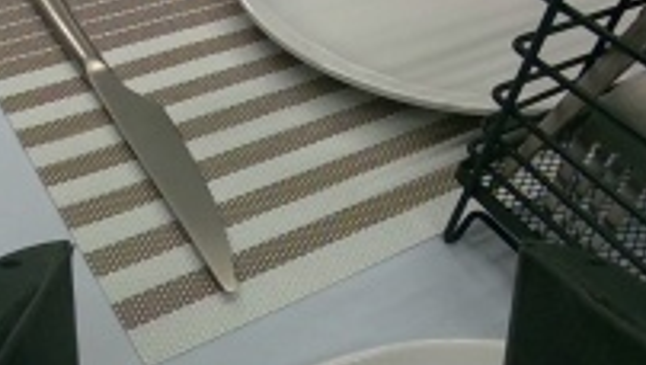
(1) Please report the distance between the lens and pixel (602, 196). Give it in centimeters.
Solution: 20.2 cm
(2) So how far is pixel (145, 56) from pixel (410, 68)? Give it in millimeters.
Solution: 116 mm
